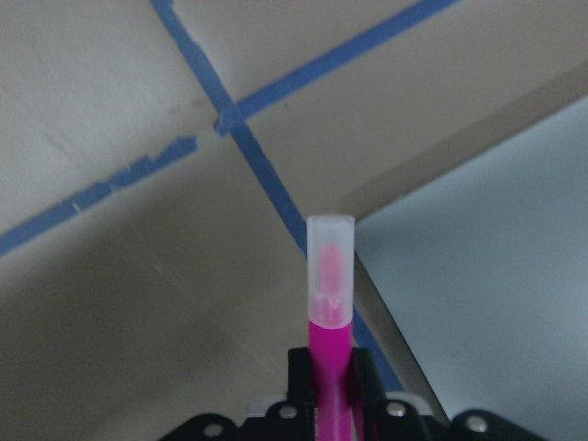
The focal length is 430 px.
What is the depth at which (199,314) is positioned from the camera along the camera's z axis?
9.15 inches

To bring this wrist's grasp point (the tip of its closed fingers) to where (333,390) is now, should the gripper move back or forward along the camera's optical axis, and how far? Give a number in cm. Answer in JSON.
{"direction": "back", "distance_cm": 3.4}

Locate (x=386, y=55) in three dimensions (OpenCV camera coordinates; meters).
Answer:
(0.047, -0.087, 0.223)

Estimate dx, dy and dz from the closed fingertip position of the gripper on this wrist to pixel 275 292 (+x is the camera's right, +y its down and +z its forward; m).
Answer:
(-0.024, -0.019, 0.074)

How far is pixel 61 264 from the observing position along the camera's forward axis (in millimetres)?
223

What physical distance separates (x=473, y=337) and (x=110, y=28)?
0.251 m

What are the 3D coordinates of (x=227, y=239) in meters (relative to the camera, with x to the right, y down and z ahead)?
(-0.037, 0.009, 0.228)

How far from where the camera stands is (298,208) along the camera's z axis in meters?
0.230

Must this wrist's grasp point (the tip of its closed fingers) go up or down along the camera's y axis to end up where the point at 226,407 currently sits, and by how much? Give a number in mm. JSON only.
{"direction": "down", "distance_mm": 47}

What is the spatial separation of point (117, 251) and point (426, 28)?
200mm

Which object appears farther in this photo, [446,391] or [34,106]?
[446,391]

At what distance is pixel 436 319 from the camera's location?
235 millimetres

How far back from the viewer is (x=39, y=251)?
0.725 ft

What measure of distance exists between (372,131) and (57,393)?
0.222m

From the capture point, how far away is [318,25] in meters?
0.218

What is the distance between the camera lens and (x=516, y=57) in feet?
0.751

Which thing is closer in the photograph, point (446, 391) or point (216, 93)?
point (216, 93)

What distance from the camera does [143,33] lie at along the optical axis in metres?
0.212

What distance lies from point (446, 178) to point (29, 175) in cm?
21.5

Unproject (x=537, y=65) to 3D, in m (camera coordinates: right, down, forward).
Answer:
(0.130, -0.085, 0.230)

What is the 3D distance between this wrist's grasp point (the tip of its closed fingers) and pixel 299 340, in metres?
0.080

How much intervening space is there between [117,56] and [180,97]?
0.119 ft

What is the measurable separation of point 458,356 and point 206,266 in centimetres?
14.9

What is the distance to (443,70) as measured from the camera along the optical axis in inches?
8.91
